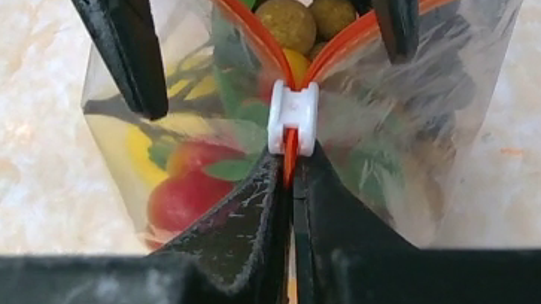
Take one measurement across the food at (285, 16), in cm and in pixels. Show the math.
Actual size ≈ 2.4 cm
Opposite edges: (272, 0), (310, 48)
Size in pixels = √((310 − 272)² + (48 − 0)²) = 61 px
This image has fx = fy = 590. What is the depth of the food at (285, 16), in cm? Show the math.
Distance from the camera = focal length × actual size ÷ size in pixels = 590 × 2.4 ÷ 61 = 23.2 cm
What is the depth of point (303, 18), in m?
0.23
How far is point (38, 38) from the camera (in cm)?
40.9
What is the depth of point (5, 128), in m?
0.37
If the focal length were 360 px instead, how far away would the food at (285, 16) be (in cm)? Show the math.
Distance from the camera = focal length × actual size ÷ size in pixels = 360 × 2.4 ÷ 61 = 14.2 cm
